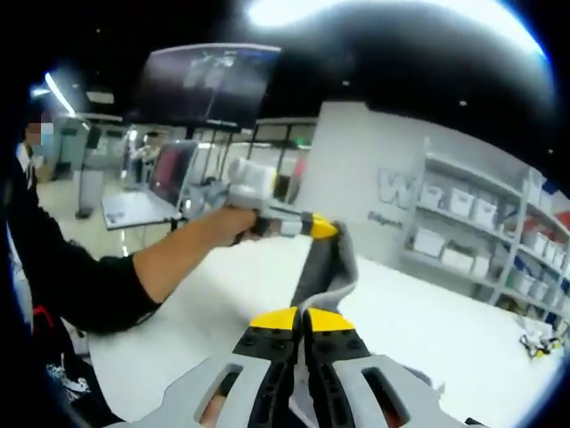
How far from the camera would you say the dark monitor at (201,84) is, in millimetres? 447 mm
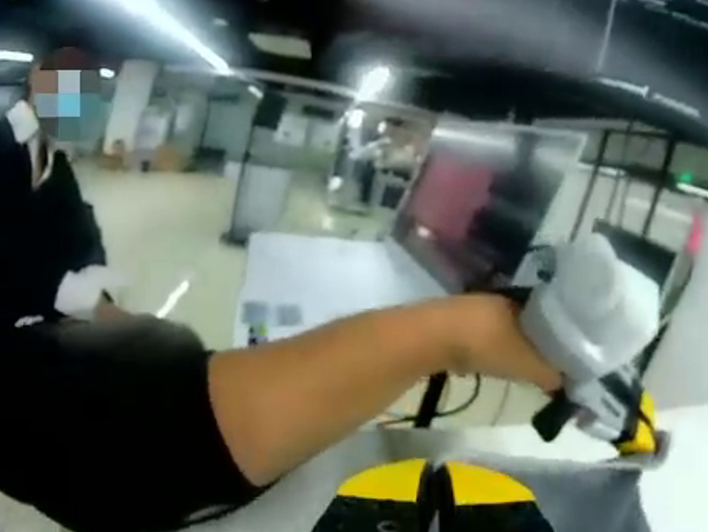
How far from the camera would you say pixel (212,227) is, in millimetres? 3554 mm
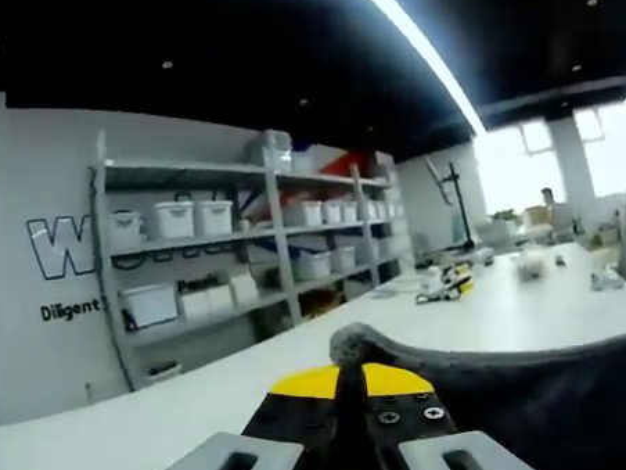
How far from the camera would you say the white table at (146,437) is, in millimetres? 404 mm
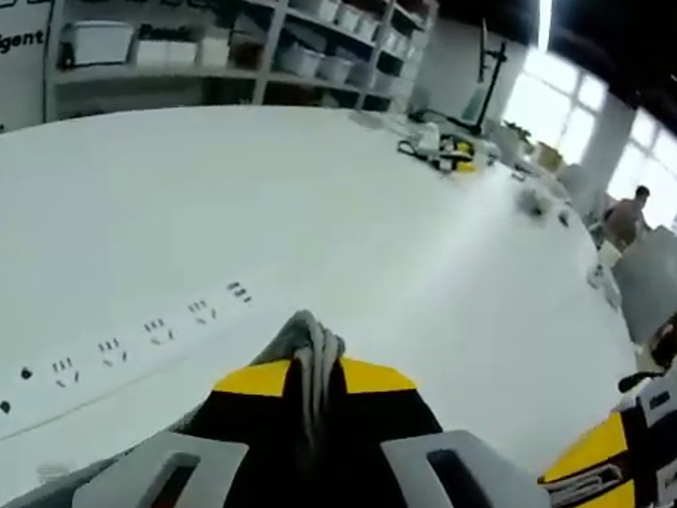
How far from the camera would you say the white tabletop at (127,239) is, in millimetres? 268 mm
